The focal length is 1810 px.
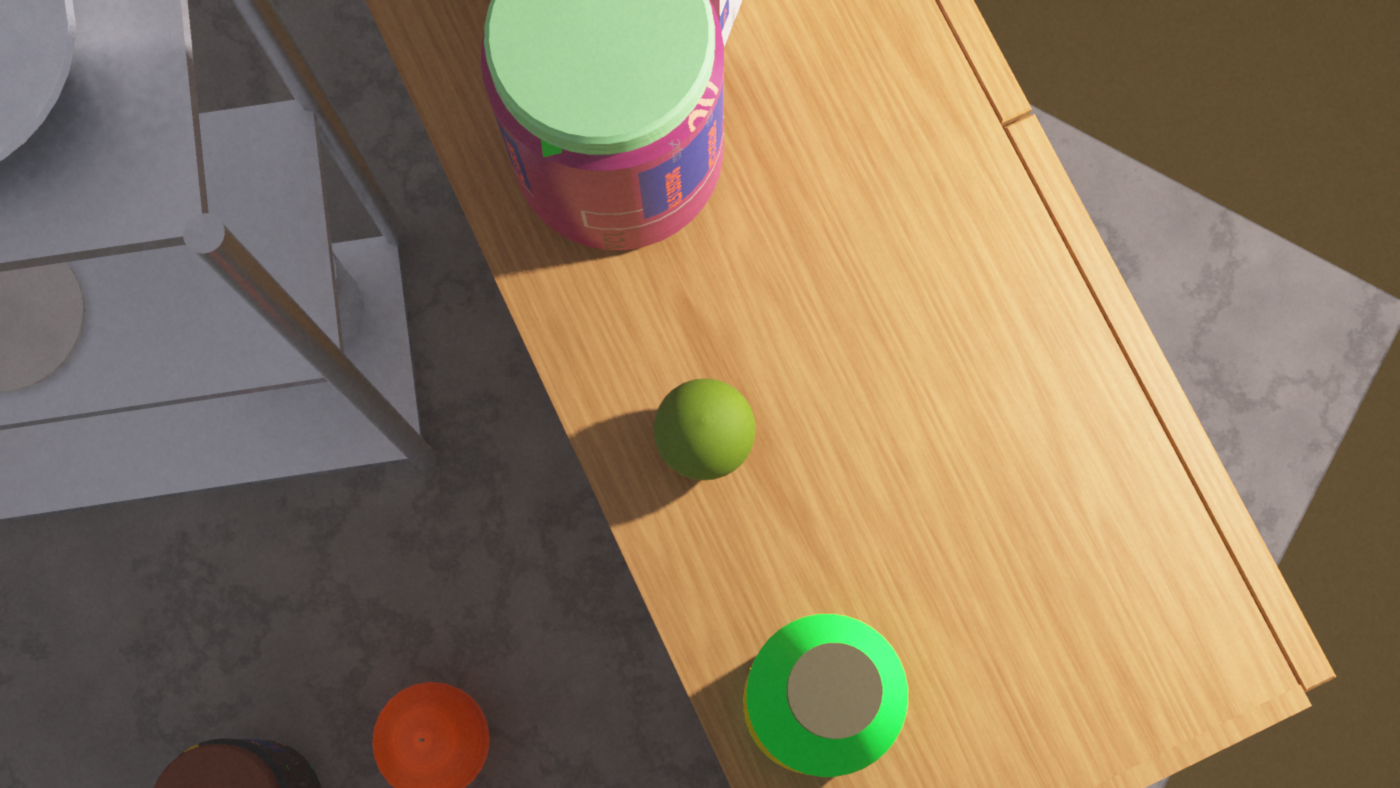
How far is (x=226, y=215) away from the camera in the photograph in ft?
3.362

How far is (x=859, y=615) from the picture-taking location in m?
0.713

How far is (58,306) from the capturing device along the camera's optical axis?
1.011 metres

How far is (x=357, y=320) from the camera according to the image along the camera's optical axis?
4.216 feet

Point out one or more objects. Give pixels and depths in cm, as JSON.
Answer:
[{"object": "ball", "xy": [704, 429], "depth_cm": 68.8}]

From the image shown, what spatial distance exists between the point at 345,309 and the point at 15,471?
266 millimetres

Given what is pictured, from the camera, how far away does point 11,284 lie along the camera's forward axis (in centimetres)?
101.4

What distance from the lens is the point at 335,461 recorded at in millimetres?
1278

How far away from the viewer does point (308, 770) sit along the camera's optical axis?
1224mm

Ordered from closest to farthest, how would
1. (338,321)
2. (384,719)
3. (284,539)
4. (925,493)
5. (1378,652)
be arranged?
(925,493), (338,321), (384,719), (284,539), (1378,652)

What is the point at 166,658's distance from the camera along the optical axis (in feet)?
4.144

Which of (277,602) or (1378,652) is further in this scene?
(1378,652)

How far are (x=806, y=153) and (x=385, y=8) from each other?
0.188 metres

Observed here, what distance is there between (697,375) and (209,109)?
73.8 centimetres

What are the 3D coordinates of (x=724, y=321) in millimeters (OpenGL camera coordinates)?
(10, 29, -736)

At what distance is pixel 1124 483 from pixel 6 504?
2.817ft

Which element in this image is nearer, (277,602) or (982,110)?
(982,110)

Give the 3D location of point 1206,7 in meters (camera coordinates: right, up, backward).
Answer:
(0.656, 0.501, -2.352)
